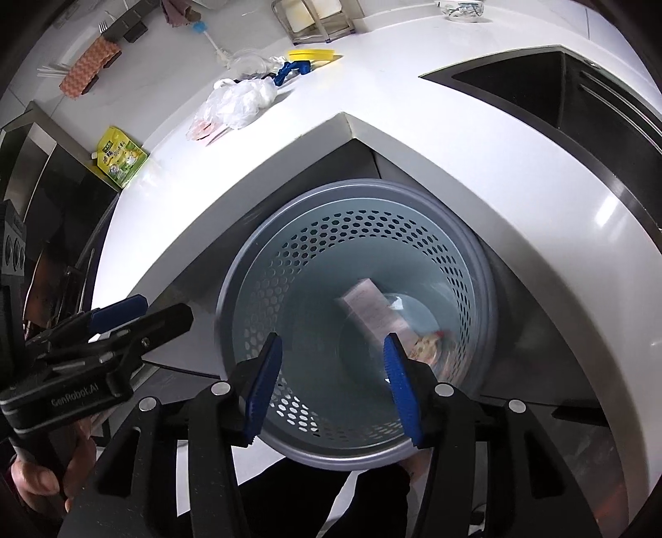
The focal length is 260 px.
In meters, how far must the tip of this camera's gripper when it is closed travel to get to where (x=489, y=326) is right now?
0.110

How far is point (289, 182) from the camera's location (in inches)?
9.77

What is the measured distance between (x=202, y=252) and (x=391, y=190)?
0.712ft

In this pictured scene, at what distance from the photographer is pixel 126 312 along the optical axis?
6.17 inches

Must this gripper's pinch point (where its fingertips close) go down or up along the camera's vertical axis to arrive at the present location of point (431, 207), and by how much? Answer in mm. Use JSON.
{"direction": "up", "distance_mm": 99}

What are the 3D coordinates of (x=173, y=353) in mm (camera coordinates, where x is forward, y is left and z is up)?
(382, 286, -127)

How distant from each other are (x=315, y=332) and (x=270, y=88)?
366mm

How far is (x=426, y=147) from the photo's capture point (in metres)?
0.146

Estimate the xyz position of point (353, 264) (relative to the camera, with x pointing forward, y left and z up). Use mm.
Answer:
(366, -31, 26)

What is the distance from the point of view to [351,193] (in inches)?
9.80

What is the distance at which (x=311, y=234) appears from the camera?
0.302 meters

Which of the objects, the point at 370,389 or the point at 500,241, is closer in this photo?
the point at 500,241

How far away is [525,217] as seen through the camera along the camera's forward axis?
0.340ft

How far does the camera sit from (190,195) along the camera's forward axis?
0.249 metres

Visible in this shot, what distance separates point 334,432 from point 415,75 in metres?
0.379

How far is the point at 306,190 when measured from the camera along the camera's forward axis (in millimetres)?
268

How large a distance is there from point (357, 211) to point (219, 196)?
0.146 meters

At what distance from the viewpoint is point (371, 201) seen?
0.814ft

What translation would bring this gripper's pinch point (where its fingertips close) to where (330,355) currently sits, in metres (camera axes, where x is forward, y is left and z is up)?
(0.278, 0.004, -0.083)

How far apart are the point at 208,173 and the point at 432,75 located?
10.77 inches

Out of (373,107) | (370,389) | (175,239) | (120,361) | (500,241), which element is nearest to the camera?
(120,361)

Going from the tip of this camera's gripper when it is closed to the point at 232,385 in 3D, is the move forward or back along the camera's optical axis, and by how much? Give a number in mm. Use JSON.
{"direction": "back", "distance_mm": 49}

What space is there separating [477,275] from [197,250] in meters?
0.267

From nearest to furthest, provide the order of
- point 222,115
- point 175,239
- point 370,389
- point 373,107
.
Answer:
point 373,107 < point 175,239 < point 222,115 < point 370,389

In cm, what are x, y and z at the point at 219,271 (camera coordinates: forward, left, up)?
(30.3, 14.5, 1.4)

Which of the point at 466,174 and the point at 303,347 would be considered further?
the point at 303,347
